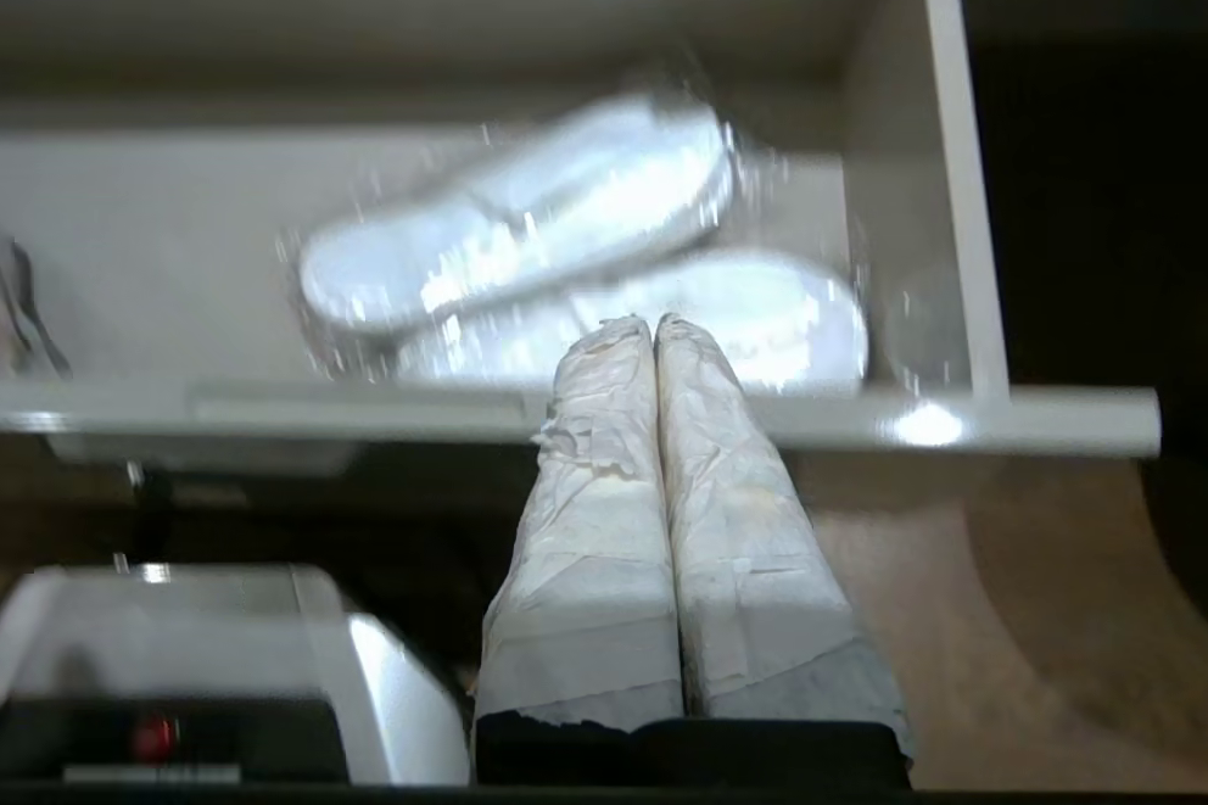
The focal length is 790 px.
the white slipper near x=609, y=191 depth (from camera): 0.471 metres.
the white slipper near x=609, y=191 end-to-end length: 0.266 metres.
